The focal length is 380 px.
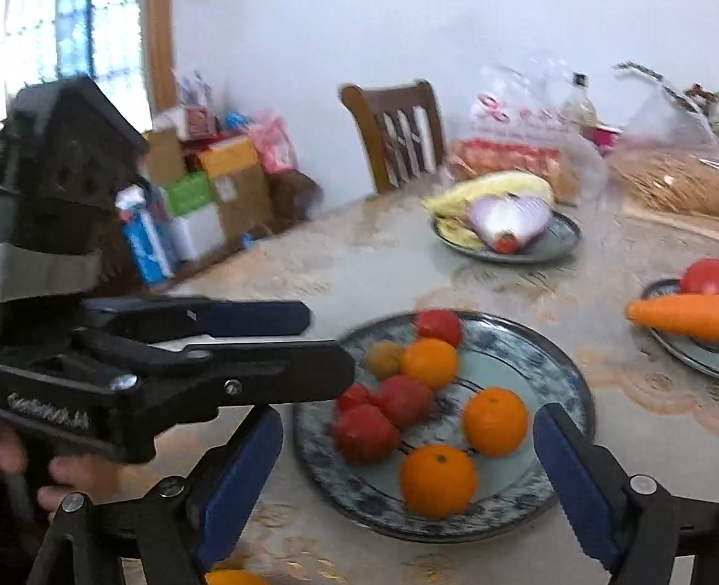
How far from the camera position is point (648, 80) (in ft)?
2.342

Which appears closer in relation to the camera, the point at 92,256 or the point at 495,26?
the point at 92,256

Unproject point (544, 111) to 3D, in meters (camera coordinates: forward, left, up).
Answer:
(0.540, -0.305, 0.316)

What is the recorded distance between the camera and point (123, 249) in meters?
1.593

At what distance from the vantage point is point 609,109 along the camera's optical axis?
0.841 metres

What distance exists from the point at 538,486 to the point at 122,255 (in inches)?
76.27

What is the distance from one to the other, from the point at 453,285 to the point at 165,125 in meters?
1.735

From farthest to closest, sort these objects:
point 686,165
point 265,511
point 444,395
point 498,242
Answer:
point 686,165
point 498,242
point 444,395
point 265,511

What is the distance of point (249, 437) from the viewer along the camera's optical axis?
0.097 meters

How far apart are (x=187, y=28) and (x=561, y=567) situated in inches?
96.89

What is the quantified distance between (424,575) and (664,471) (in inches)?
5.72

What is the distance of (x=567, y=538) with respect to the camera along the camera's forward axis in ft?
0.434

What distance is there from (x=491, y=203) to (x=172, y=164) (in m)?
1.613

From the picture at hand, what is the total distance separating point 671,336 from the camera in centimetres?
22.0

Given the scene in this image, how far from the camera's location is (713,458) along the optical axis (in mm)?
135

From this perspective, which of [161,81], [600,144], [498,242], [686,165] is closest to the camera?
[498,242]

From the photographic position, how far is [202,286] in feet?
1.332

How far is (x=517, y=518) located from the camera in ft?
0.441

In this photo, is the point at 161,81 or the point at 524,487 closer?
the point at 524,487

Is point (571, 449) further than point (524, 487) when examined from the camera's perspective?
No

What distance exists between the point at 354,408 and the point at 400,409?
0.079ft

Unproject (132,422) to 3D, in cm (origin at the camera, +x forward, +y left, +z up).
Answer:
(7.3, 5.3, -2.9)

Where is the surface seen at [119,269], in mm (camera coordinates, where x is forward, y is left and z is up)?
(1612, 1197, 120)
